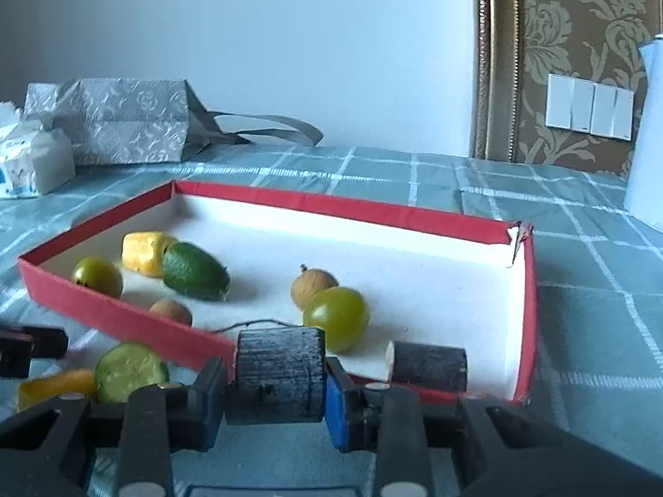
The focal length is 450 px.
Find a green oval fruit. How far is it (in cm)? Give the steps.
Position in the image: (336, 309)
Opposite edges: (317, 293), (360, 338)
Size in the image = √((360 − 317)² + (338 − 293)²) = 62 px
Actual size ≈ 3.2 cm
Distance = focal length × actual size ÷ size in the image = 450 × 3.2 ÷ 62 = 23.2 cm
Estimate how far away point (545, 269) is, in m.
0.306
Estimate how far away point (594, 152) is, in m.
0.607
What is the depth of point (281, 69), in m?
0.786
